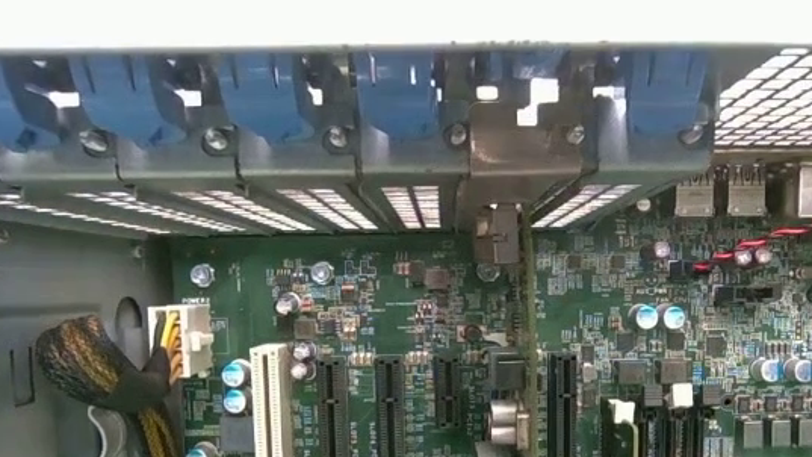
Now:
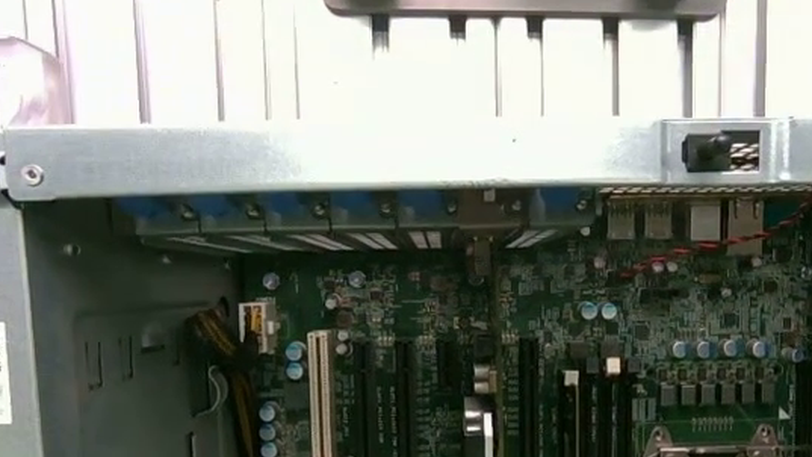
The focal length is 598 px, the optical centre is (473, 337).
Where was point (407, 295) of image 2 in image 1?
[392, 295]
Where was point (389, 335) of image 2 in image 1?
[367, 350]
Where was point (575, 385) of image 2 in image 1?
[629, 422]
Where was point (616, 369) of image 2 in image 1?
[686, 401]
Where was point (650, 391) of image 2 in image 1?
[726, 427]
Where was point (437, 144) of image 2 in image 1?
out of view
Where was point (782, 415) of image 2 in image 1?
out of view
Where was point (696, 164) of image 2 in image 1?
moved
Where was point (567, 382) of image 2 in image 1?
[618, 418]
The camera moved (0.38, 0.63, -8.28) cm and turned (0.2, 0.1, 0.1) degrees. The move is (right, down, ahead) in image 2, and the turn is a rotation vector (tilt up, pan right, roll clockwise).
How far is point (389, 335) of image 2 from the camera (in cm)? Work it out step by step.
In image 1: (367, 350)
Lens distortion: small
With the camera's turn undone = (367, 350) rotated by (-0.2, -0.1, -0.1) degrees = (366, 352)
Parallax in x = 366 - 389 = -23 px
Pixels from centre = 366 - 473 = -107 px
Depth = (focal length * move right - pixels from centre * move ahead) / parallax = (598 * 0.38 - (-107) * (-8.28)) / (-23) = (227.24 - 885.96) / (-23) = -658.72 / (-23) = 28.6 cm
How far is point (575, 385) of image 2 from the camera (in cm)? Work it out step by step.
In image 1: (629, 422)
Lens distortion: small
With the camera's turn undone = (629, 422) rotated by (-0.2, -0.1, -0.1) degrees = (628, 424)
Parallax in x = 628 - 575 = 53 px
Pixels from centre = 628 - 473 = 155 px
Depth = (focal length * move right - pixels from centre * move ahead) / parallax = (598 * 0.38 - 155 * (-8.28)) / 53 = (227.24 - (-1283.4)) / 53 = 1510.64 / 53 = 28.5 cm
